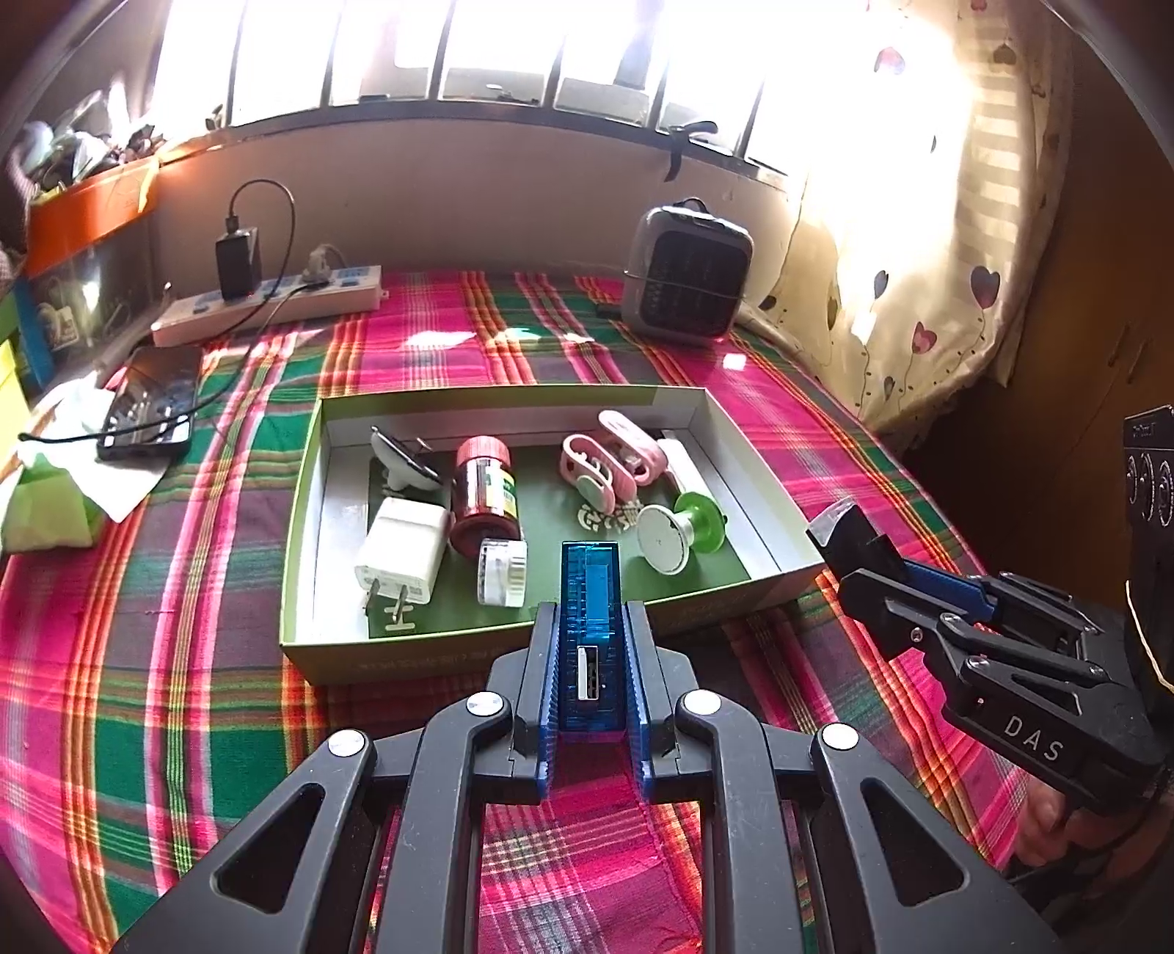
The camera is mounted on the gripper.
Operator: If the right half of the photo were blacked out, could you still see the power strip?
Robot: yes
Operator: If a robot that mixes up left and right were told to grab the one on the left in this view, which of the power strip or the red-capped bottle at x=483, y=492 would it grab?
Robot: the red-capped bottle
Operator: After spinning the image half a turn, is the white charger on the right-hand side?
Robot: yes
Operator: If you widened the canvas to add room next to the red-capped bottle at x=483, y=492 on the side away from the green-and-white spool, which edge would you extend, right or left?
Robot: left
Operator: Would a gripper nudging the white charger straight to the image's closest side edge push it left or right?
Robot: left
